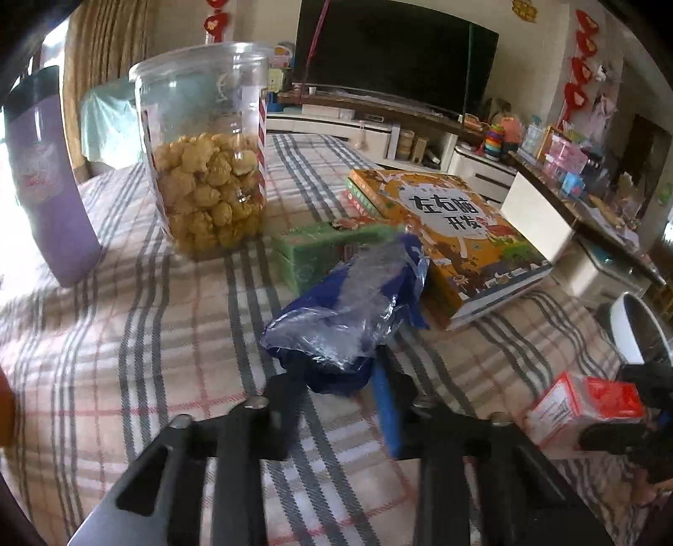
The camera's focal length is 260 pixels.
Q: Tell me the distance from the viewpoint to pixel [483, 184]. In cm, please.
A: Looks like 133.3 centimetres.
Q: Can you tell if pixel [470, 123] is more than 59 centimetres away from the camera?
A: yes
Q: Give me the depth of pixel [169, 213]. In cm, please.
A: 13.8 centimetres or so.
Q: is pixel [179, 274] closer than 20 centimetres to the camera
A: yes
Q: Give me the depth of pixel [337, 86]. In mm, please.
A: It's roughly 1260 millimetres from the lens.
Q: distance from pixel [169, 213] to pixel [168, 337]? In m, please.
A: Straight line: 0.083 metres.
